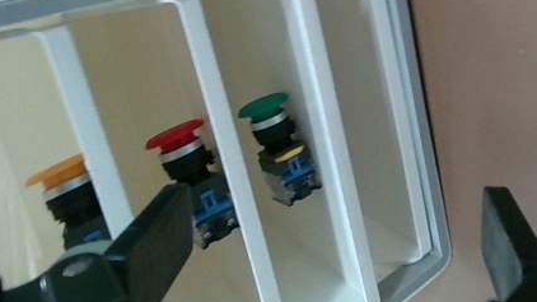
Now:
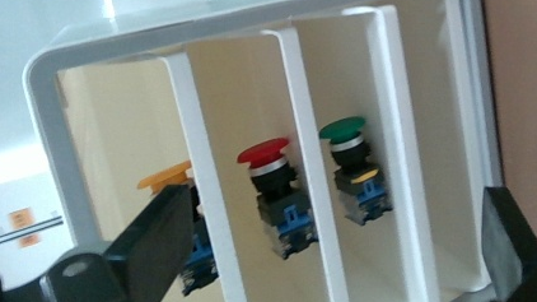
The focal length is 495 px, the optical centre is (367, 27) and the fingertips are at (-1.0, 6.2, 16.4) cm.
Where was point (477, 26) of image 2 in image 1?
out of view
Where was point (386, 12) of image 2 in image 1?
out of view
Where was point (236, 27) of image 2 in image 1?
out of view
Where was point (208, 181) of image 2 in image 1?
[103, 169]
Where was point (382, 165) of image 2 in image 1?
[308, 141]
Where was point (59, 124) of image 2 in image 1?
out of view
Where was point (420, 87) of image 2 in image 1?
[343, 56]
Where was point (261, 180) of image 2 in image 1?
[173, 166]
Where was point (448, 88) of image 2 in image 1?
[372, 56]
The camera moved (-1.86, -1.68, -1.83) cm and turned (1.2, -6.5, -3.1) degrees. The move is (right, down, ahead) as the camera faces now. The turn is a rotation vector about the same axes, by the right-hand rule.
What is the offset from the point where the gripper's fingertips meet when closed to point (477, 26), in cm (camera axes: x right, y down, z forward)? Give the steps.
Match in image 1: out of view, so can't triangulate
Depth ≈ 37.5 cm
Right of the camera = (x - centre x) · depth / focal length = (477 - 367) · 37.5 / 495 = 8.3 cm
Down from the camera = (y - centre y) · depth / focal length = (26 - 27) · 37.5 / 495 = -0.1 cm
Offset = (right, down, depth) - fingertips = (8.3, -0.1, 37.5) - (-1.0, 6.2, 16.4) = (9.3, -6.3, 21.1) cm
Between the fingers? no
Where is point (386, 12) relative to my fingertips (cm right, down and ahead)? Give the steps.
Match in image 1: out of view, so can't triangulate
Depth ≈ 32.5 cm
Right of the camera = (x - centre x) · depth / focal length = (386 - 367) · 32.5 / 495 = 1.2 cm
Down from the camera = (y - centre y) · depth / focal length = (12 - 27) · 32.5 / 495 = -1.0 cm
Offset = (right, down, depth) - fingertips = (1.2, -1.0, 32.5) - (-1.0, 6.2, 16.4) = (2.2, -7.2, 16.1) cm
Between the fingers? no
